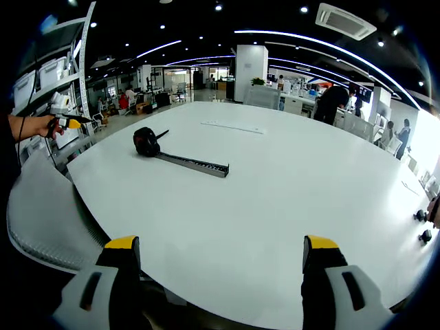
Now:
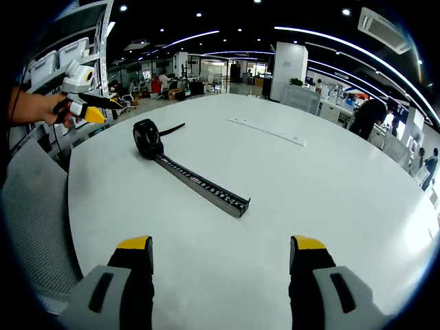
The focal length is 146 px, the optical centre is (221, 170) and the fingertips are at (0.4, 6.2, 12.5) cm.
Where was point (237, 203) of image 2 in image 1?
[221, 169]
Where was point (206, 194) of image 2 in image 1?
[199, 168]
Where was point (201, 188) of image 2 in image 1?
[195, 165]
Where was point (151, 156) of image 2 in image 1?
[151, 154]
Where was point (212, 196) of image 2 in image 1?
[204, 169]
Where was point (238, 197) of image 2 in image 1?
[221, 165]
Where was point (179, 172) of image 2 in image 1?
[178, 160]
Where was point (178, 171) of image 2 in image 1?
[177, 160]
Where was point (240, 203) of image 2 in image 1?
[223, 169]
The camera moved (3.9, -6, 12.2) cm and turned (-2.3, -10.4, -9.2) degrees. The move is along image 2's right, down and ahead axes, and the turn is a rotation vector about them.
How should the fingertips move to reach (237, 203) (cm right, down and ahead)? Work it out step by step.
Same point in image 1: (221, 169)
Lens distortion: small
Without the rotation = (221, 169) rotated by (2.3, 10.4, 9.2) degrees = (248, 165)
Parallax in y = 165 - 203 = -38 px
Pixels from centre = 165 - 170 = -5 px
Depth = (focal length × move down - pixels from centre × move ahead) / parallax = (146 × (-6) - (-5) × 12.2) / (-38) = (-876 - (-61)) / (-38) = -815 / (-38) = 21.4 cm
Right of the camera = (x - centre x) × depth / focal length = (237 - 221) × 21.4 / 146 = 2.3 cm
Down from the camera = (y - centre y) × depth / focal length = (203 - 170) × 21.4 / 146 = 4.8 cm
From the fingertips = (right, down, depth) - fingertips = (2.3, 4.8, 21.4) - (0.4, 6.2, 12.5) = (1.9, -1.4, 8.9) cm
Between the fingers? no
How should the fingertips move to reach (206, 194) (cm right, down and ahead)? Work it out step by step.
Same point in image 1: (199, 168)
Lens distortion: small
Without the rotation = (199, 168) rotated by (2.3, 10.4, 9.2) degrees = (227, 161)
Parallax in y = 161 - 194 = -33 px
Pixels from centre = 161 - 170 = -9 px
Depth = (focal length × move down - pixels from centre × move ahead) / parallax = (146 × (-6) - (-9) × 12.2) / (-33) = (-876 - (-109.8)) / (-33) = -766.2 / (-33) = 23.2 cm
Right of the camera = (x - centre x) × depth / focal length = (206 - 221) × 23.2 / 146 = -2.4 cm
Down from the camera = (y - centre y) × depth / focal length = (194 - 170) × 23.2 / 146 = 3.8 cm
From the fingertips = (right, down, depth) - fingertips = (-2.4, 3.8, 23.2) - (0.4, 6.2, 12.5) = (-2.8, -2.4, 10.7) cm
Between the fingers? no
